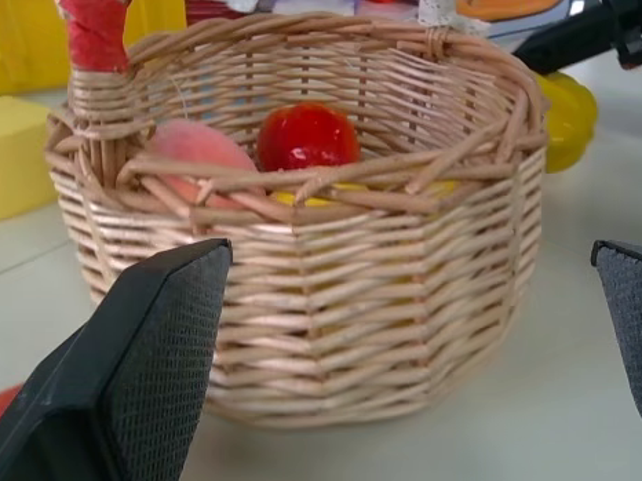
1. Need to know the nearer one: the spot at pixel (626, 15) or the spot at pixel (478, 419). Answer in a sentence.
Measured from the camera, the closer of the spot at pixel (626, 15) and the spot at pixel (478, 419) is the spot at pixel (478, 419).
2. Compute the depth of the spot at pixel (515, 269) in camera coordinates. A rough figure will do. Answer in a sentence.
The range from the camera to the spot at pixel (515, 269) is 203 mm.
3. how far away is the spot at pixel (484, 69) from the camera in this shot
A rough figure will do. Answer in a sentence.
The photo places the spot at pixel (484, 69) at a depth of 252 mm.
